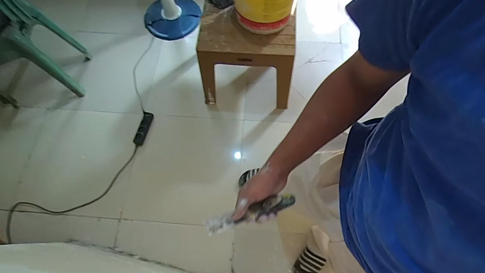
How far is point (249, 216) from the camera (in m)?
0.494
